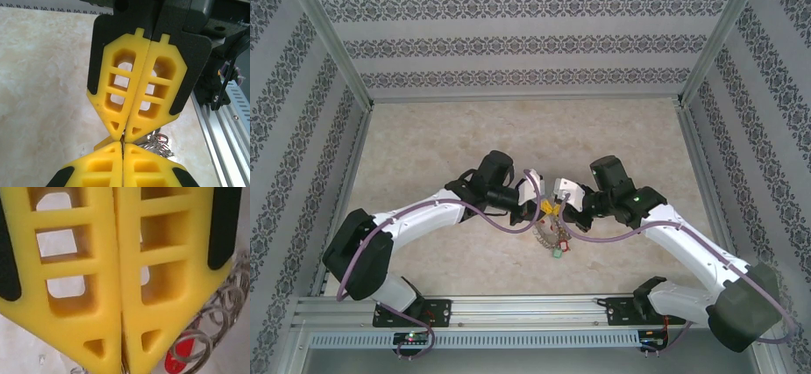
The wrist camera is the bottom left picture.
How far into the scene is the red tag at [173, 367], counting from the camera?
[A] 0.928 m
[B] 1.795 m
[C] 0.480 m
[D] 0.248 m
[D] 0.248 m
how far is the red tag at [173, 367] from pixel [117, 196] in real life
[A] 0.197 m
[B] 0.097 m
[A] 0.197 m
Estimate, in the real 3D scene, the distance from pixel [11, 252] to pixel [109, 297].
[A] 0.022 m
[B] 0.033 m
[A] 0.022 m
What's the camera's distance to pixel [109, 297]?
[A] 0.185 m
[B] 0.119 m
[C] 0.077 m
[C] 0.077 m
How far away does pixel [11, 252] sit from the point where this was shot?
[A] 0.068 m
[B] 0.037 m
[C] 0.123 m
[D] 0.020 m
[A] 0.068 m
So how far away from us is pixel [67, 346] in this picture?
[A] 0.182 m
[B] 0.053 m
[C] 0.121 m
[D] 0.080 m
[D] 0.080 m
